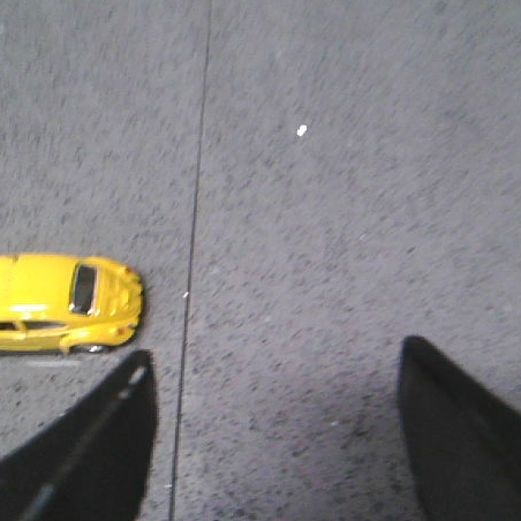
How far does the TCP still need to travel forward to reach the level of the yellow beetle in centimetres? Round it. About 14 cm.
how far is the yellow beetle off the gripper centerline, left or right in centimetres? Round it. 12 cm to the left.
